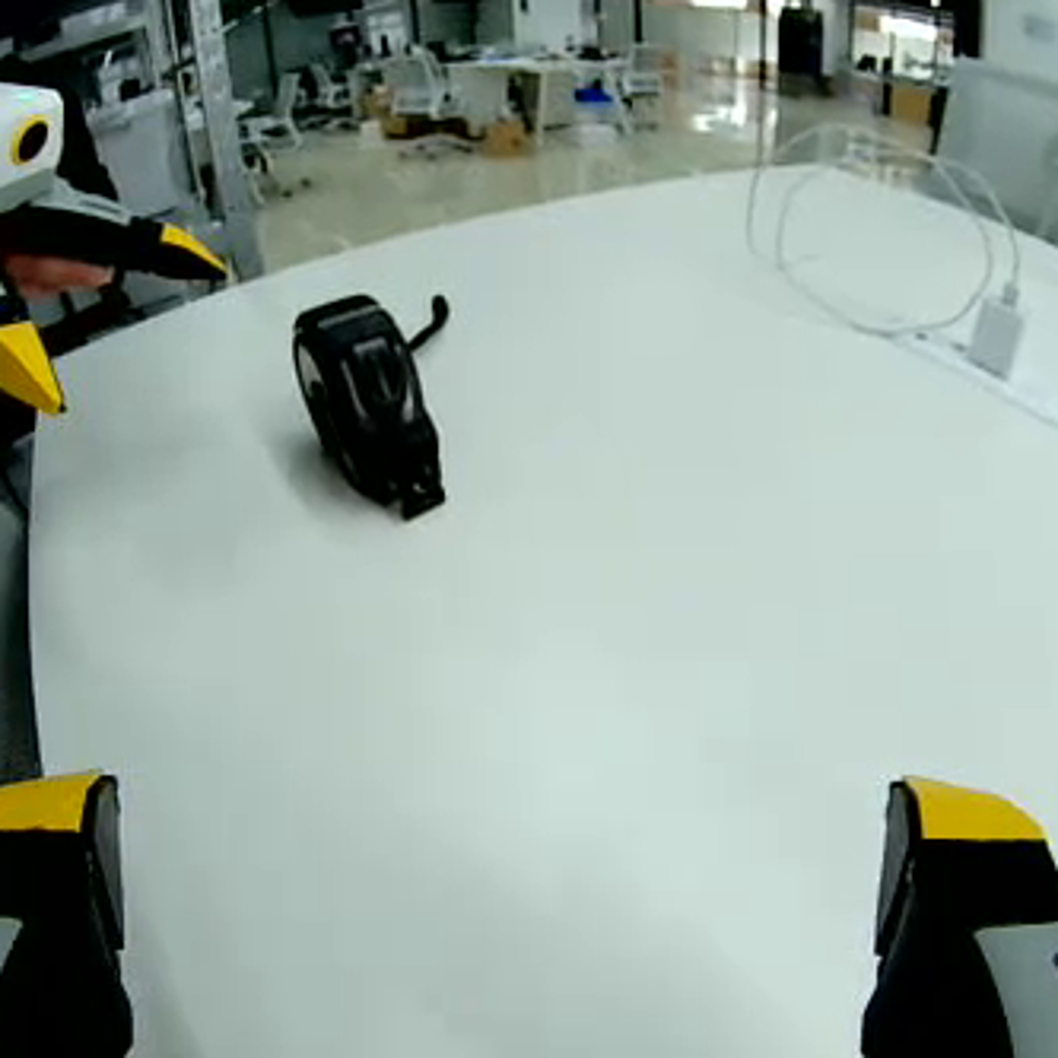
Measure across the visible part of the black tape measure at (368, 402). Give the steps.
Actual size ≈ 9.4 cm
Edges: (366, 492), (372, 298)
Size in pixels = √((372 - 366)² + (492 - 298)²) = 194 px
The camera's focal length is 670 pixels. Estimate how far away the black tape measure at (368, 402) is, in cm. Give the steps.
Distance = focal length · actual size / size in pixels = 670 · 9.4 / 194 = 32.5 cm
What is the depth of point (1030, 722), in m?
0.185
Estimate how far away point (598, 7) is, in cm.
491.4
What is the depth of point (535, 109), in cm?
424.1
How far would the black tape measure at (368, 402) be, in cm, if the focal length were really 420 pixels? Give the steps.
Distance = focal length · actual size / size in pixels = 420 · 9.4 / 194 = 20.4 cm
